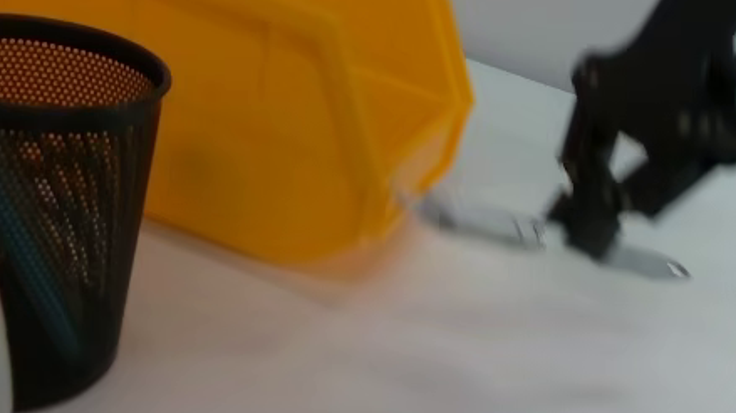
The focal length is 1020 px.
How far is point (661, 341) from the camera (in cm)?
46.2
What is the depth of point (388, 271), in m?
0.458
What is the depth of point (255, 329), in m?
0.388
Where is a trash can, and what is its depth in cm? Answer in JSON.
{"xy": [84, 150], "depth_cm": 28.6}
